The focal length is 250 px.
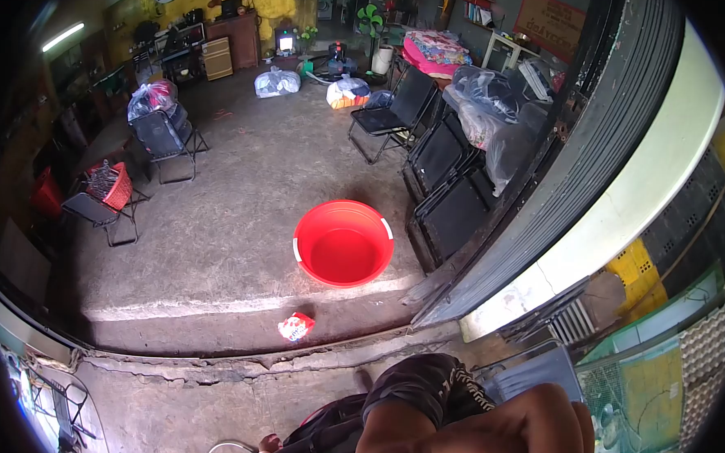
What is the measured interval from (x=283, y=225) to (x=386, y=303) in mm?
788

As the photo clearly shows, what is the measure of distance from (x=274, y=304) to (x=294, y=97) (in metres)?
2.178

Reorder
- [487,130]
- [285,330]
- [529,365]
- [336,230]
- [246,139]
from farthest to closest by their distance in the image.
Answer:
[246,139] → [336,230] → [285,330] → [487,130] → [529,365]

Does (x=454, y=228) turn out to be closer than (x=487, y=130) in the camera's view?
No

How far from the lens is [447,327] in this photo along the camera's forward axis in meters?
1.385

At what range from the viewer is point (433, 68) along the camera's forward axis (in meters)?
1.504

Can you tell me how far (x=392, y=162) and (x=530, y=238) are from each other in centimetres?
140.3

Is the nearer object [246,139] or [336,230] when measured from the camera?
[336,230]

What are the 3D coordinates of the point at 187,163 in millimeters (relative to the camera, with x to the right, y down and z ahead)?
(-1393, -513, 1598)

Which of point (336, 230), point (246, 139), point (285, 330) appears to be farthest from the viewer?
point (246, 139)

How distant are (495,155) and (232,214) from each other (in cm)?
158.1

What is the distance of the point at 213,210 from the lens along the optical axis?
5.070 ft

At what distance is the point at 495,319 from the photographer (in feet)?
3.487

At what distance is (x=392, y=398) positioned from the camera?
179 mm

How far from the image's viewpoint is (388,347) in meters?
1.293

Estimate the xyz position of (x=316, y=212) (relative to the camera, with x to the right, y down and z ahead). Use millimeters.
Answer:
(-258, -79, 1395)

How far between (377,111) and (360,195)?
2.722 ft

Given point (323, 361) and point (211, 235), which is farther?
point (211, 235)

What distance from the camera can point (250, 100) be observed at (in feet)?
8.016

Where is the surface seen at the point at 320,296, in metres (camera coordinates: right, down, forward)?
(-0.236, 0.392, 1.371)

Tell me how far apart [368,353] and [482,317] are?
65.2 cm

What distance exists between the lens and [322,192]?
168.9cm

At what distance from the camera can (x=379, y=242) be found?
4.449ft
